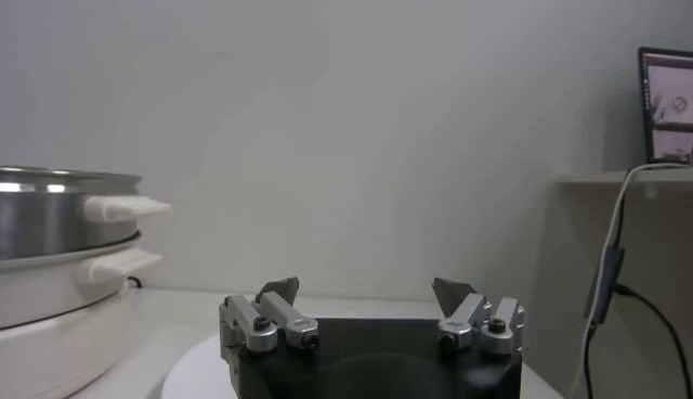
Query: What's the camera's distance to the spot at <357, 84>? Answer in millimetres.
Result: 701 mm.
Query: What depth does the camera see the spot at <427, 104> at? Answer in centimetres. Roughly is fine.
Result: 72 cm.
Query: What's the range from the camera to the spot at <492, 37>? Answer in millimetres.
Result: 717 mm.
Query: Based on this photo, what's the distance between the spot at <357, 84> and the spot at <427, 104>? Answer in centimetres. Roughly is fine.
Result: 15 cm.
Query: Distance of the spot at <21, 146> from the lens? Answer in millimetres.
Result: 661 mm.
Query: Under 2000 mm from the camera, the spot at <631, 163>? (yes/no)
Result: Yes.
